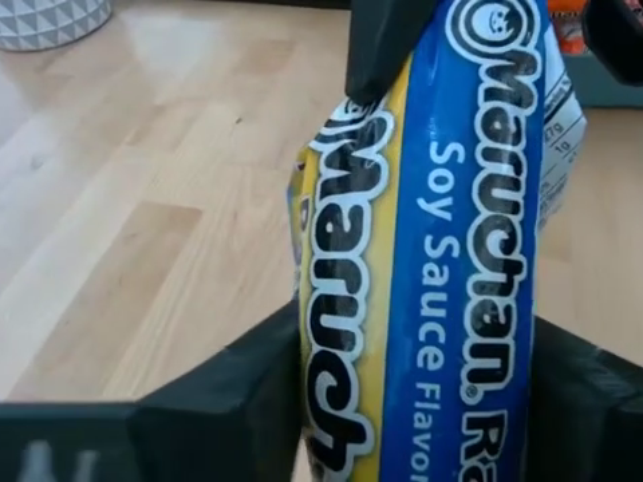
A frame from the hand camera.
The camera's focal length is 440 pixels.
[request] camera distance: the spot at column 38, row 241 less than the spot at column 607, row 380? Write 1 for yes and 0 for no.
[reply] 0
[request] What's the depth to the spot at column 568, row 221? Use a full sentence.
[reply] Measured from the camera, the spot at column 568, row 221 is 25.9 cm away.
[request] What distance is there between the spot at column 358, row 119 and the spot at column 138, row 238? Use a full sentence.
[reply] The segment joining the spot at column 358, row 119 and the spot at column 138, row 238 has a length of 24.2 cm.
